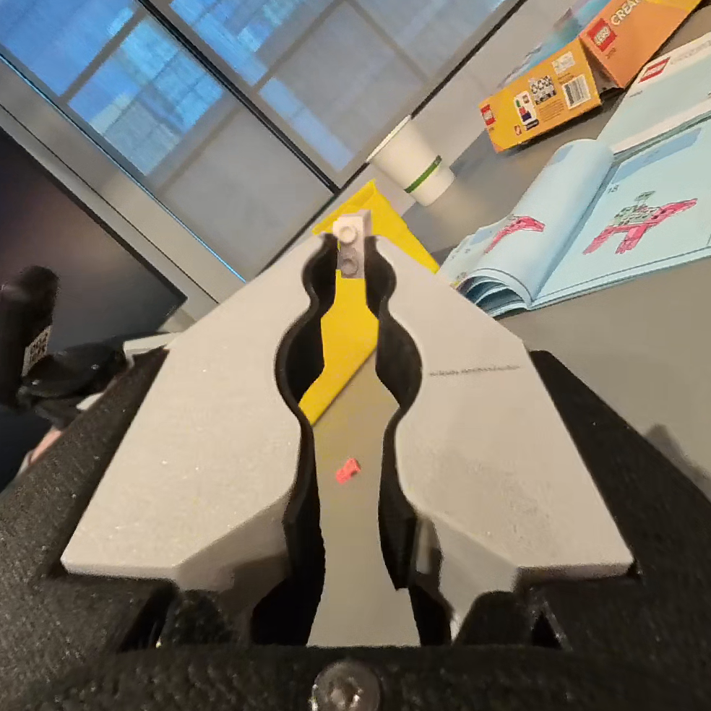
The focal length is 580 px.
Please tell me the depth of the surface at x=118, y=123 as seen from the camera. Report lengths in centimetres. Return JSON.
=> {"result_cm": 295.5}
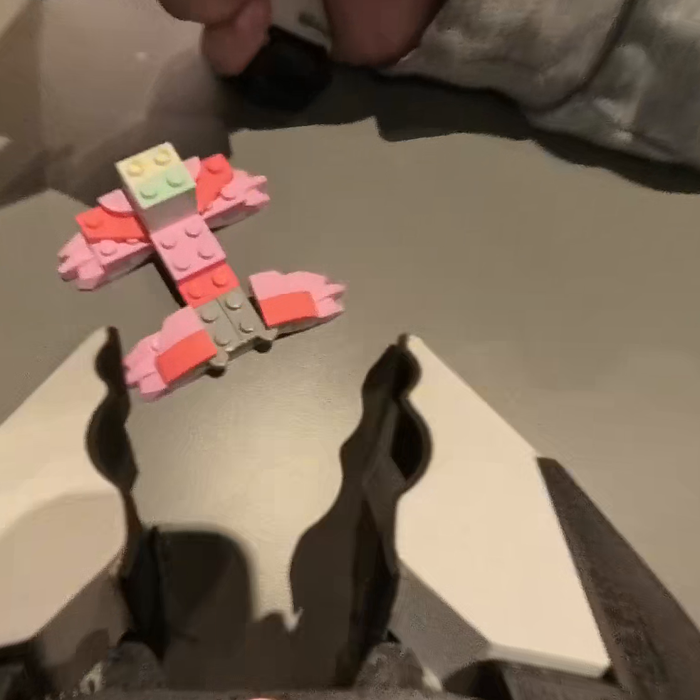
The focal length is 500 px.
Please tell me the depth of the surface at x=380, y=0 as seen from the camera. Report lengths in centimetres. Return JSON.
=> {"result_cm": 16.6}
